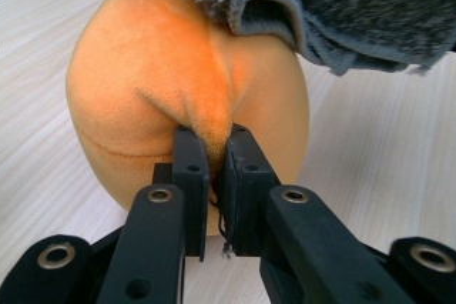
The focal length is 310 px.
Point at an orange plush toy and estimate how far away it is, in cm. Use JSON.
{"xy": [164, 72], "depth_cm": 9.3}
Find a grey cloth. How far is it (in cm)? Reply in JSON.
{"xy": [364, 14], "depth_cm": 13.7}
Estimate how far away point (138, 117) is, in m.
0.10
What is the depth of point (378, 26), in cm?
13.9
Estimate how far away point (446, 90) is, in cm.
26.4
